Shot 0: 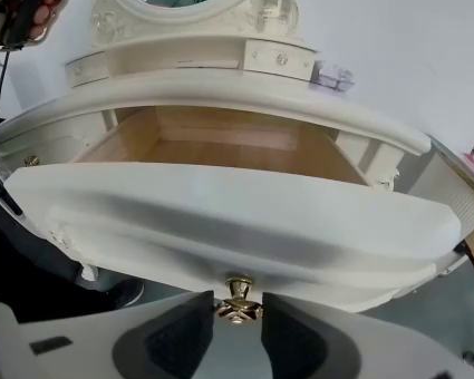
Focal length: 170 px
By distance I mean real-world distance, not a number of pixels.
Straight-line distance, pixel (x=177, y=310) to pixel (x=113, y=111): 283 mm.
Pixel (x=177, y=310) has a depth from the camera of 70 mm.
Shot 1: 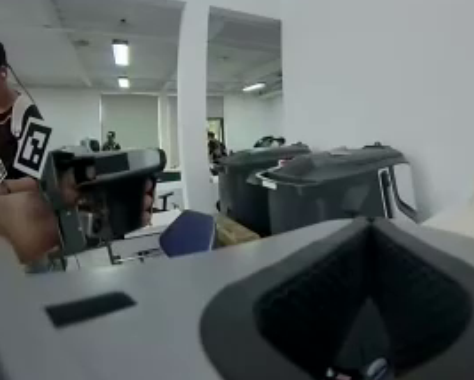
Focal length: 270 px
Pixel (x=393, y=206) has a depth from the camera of 1120 mm.
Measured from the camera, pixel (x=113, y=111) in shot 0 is 215 mm away.
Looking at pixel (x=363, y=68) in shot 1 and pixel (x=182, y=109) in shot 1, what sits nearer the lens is pixel (x=363, y=68) in shot 1.
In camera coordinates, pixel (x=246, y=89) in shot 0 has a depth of 161 mm.
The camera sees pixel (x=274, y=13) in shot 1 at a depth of 2424 mm.
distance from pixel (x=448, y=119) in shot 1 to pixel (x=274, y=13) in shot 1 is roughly 2178 mm
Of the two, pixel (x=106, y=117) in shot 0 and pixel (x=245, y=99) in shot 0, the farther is pixel (x=106, y=117) in shot 0.
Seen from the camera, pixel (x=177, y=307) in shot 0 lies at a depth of 74 mm.
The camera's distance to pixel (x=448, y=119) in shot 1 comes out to 1044 mm.
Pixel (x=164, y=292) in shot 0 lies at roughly 594 mm from the camera.
